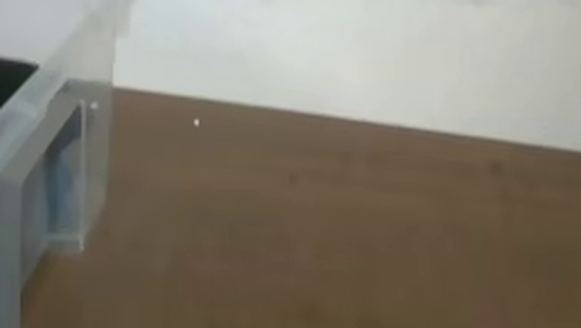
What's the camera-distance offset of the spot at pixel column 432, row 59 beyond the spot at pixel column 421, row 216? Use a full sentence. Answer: The offset in depth of the spot at pixel column 432, row 59 relative to the spot at pixel column 421, row 216 is 0.098 meters.
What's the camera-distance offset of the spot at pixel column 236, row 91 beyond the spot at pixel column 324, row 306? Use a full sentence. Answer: The offset in depth of the spot at pixel column 236, row 91 relative to the spot at pixel column 324, row 306 is 0.229 meters.
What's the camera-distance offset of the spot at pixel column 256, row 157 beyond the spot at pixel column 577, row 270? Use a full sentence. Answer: The offset in depth of the spot at pixel column 256, row 157 relative to the spot at pixel column 577, row 270 is 0.091 meters.
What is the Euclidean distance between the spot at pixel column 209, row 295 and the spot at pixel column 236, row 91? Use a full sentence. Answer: The segment joining the spot at pixel column 209, row 295 and the spot at pixel column 236, row 91 has a length of 0.266 meters.
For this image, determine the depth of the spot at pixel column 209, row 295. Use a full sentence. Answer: From the viewpoint of this photo, the spot at pixel column 209, row 295 is 0.401 meters away.
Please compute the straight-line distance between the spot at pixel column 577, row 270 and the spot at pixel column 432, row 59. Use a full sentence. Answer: As the crow flies, the spot at pixel column 577, row 270 to the spot at pixel column 432, row 59 is 0.217 meters.
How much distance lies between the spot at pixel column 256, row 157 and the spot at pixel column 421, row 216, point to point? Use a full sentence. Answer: From the spot at pixel column 256, row 157 to the spot at pixel column 421, row 216 it is 0.131 meters.
